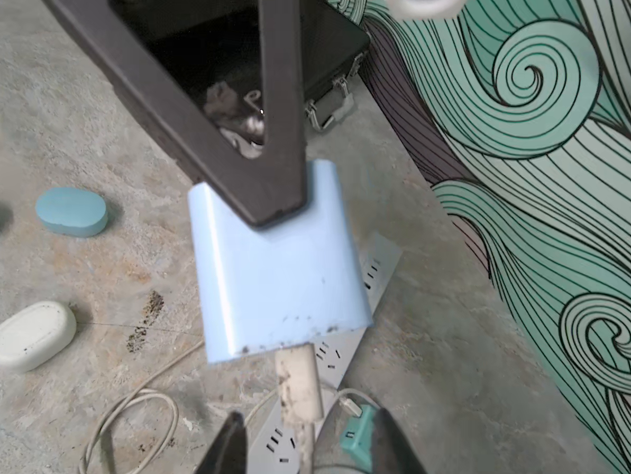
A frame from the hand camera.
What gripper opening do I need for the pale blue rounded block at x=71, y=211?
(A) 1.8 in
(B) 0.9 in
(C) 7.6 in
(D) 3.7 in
A

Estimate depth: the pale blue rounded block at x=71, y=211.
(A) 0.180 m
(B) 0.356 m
B

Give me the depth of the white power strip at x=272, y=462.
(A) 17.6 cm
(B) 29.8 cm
B

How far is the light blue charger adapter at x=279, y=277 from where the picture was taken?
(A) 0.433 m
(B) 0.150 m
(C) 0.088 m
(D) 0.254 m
C

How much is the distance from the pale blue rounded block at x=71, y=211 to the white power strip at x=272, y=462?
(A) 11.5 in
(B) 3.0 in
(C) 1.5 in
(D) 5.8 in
A

